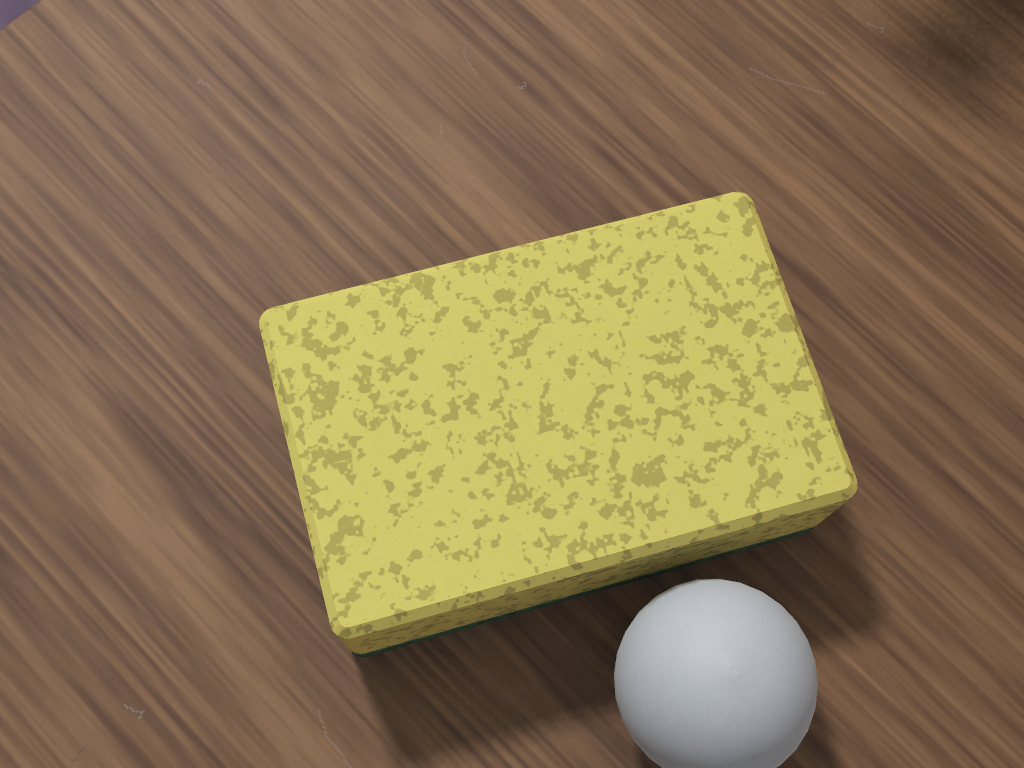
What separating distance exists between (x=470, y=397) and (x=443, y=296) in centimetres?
2.4

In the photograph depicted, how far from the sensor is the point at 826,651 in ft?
0.97

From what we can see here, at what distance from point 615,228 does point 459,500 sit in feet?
0.23

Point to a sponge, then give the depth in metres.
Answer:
(551, 421), 0.271 metres

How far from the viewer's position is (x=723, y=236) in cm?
28.5

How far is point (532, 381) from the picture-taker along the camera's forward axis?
274mm

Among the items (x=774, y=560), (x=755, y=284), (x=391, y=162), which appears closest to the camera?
(x=755, y=284)

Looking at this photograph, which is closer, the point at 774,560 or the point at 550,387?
the point at 550,387

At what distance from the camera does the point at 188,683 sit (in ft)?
0.95

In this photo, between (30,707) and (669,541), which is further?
(30,707)

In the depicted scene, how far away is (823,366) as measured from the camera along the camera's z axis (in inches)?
12.53

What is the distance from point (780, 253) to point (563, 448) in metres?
0.09

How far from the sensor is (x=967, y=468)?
31.1 cm

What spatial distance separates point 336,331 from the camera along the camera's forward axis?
27.6 cm

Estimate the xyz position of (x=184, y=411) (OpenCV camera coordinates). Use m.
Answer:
(-0.080, 0.007, 0.311)

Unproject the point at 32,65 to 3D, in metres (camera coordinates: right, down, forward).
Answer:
(-0.127, -0.084, 0.339)

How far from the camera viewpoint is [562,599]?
0.29m

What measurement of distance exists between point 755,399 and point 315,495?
0.313ft
